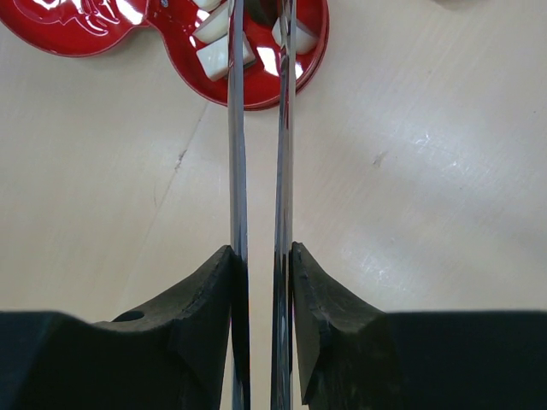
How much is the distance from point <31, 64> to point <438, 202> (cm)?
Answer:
35.2 centimeters.
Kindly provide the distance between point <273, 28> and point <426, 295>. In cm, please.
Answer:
23.8 centimeters.
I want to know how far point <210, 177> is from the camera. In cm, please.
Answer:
28.3 centimeters.
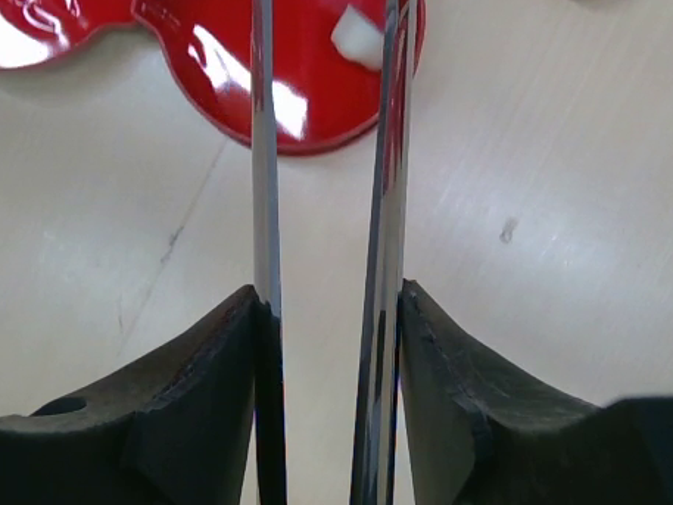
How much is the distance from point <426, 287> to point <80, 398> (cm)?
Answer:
21.1 centimeters.
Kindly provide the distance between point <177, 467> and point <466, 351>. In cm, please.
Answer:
4.9 centimeters.
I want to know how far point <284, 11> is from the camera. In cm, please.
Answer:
26.3 centimeters.
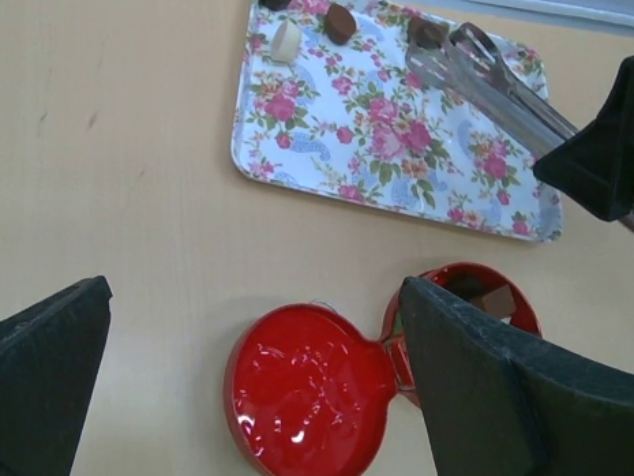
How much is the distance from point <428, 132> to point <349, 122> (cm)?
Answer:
7.5 centimeters.
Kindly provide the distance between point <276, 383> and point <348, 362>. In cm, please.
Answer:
5.4 centimeters.
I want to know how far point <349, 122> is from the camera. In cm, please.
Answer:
44.6 centimeters.
